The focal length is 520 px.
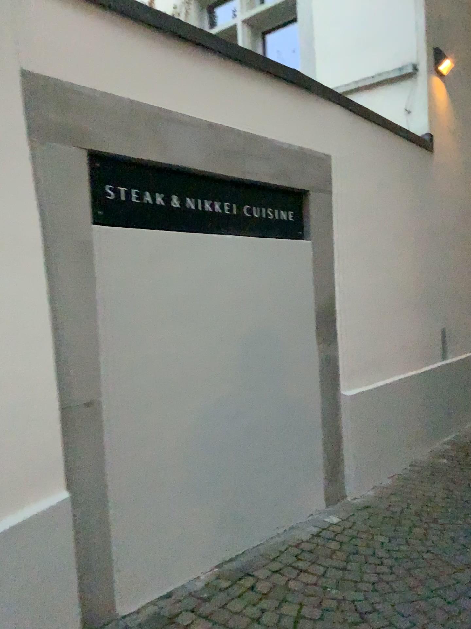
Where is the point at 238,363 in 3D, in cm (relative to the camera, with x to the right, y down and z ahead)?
(2, 28, 263)

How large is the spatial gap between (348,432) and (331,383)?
14.5 inches

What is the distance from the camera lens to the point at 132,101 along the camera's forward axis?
7.16 feet

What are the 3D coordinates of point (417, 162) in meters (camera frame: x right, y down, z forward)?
(1.58, -1.26, 4.50)

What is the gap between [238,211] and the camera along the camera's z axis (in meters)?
2.71

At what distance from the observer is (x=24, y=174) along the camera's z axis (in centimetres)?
176

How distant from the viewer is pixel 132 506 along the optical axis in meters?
2.15

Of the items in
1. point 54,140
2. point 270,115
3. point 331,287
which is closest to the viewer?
point 54,140

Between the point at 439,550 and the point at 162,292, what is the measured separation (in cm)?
185

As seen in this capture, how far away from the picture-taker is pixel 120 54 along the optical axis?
214 cm

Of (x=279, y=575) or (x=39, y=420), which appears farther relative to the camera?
(x=279, y=575)

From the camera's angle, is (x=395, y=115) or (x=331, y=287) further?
(x=395, y=115)

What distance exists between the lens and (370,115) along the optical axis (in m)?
3.79

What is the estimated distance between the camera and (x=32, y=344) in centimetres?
174

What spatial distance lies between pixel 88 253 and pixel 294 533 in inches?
70.8

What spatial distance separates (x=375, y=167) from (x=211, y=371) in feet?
7.23

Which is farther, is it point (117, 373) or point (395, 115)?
point (395, 115)

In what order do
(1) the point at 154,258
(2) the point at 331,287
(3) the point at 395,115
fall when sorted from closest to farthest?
(1) the point at 154,258
(2) the point at 331,287
(3) the point at 395,115

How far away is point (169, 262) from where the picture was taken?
2.32 meters

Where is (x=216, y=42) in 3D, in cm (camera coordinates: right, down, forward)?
(-9, -129, 253)

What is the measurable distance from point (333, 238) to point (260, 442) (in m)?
1.35

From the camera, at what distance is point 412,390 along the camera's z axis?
4.17 m

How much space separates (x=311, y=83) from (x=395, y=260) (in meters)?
1.56
